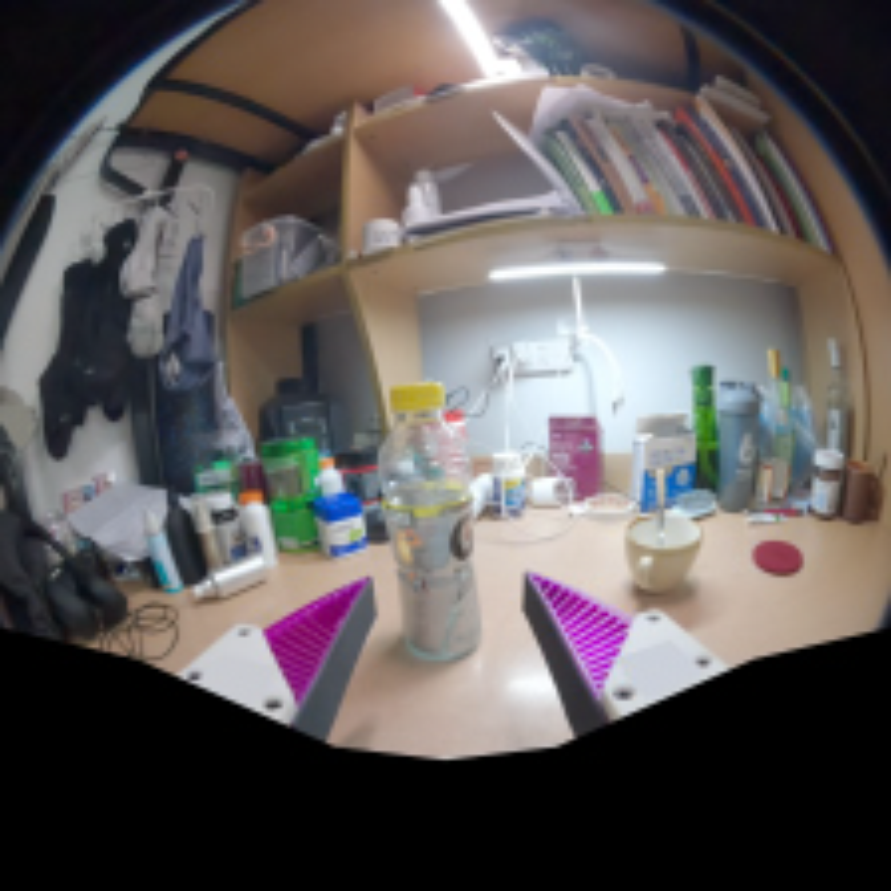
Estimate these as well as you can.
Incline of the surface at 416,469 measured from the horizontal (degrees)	75
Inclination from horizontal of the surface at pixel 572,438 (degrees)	84
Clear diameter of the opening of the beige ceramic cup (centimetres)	9.0
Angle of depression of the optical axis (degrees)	8
